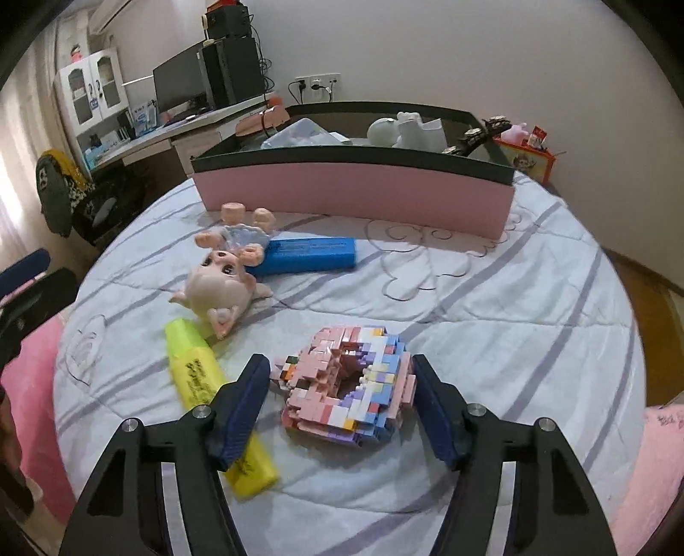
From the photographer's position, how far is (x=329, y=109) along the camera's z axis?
32.9cm

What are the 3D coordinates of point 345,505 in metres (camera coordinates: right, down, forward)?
(0.003, 0.082, 0.078)

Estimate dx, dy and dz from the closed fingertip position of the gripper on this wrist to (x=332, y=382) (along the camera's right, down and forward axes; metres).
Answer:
(-0.003, 0.000, -0.027)

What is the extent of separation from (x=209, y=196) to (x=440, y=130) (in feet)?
0.79

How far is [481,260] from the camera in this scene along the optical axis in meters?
0.16

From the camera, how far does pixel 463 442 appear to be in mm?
63

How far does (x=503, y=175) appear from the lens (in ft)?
0.45

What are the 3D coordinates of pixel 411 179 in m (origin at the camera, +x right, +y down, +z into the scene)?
(0.051, -0.078, 0.165)

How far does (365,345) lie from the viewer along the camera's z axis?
0.10 m

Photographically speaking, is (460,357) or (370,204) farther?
(370,204)

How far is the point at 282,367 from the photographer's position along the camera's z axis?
0.380ft

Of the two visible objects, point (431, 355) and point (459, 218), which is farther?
point (459, 218)

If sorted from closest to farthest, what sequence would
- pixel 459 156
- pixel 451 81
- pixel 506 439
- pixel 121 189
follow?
pixel 506 439 → pixel 459 156 → pixel 451 81 → pixel 121 189

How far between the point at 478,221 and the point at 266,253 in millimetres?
151

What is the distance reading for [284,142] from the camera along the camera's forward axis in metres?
0.20

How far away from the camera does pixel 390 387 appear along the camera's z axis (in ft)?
0.29

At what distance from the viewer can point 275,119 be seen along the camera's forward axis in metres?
0.24

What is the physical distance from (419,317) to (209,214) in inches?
8.60

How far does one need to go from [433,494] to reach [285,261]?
0.15 meters

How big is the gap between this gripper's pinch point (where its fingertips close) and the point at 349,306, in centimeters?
3.4

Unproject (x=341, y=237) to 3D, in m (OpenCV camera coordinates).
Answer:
(0.003, -0.037, 0.169)

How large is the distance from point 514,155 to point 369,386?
4.072 feet

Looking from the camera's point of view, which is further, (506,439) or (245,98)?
(245,98)

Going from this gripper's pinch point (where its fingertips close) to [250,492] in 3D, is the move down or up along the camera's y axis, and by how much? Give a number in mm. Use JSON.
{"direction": "down", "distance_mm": 42}

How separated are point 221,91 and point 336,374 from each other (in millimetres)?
1344

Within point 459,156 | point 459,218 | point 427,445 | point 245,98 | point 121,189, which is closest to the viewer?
point 427,445

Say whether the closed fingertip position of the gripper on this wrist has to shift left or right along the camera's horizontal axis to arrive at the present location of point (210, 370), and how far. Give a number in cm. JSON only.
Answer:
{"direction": "left", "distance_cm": 6.0}
